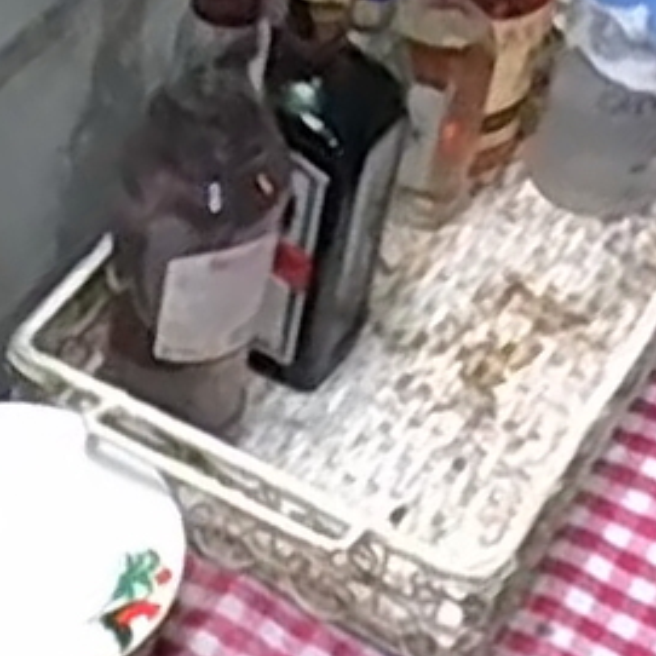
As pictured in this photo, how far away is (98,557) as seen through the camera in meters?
0.666

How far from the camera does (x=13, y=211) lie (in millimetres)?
733

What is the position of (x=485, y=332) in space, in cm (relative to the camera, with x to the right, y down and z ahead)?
(8.2, 0.3, 85.1)

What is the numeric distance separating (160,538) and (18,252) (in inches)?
6.51

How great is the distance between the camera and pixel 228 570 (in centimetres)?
74.0

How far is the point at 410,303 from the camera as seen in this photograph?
0.861 meters

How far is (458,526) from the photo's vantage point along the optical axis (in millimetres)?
770

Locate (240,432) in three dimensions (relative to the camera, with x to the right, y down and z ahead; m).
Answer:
(-0.043, 0.052, 0.794)

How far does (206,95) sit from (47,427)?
166 mm

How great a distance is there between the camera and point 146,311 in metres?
0.719

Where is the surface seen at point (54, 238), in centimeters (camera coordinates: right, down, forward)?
(-13.2, -4.4, 76.9)

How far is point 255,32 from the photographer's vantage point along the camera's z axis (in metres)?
0.644

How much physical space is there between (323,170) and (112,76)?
0.125 meters

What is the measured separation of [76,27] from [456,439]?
272 millimetres

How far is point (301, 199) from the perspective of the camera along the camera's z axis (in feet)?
2.394

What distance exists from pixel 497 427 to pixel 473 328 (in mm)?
68

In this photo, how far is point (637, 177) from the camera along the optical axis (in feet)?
3.002

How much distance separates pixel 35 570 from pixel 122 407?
3.33 inches
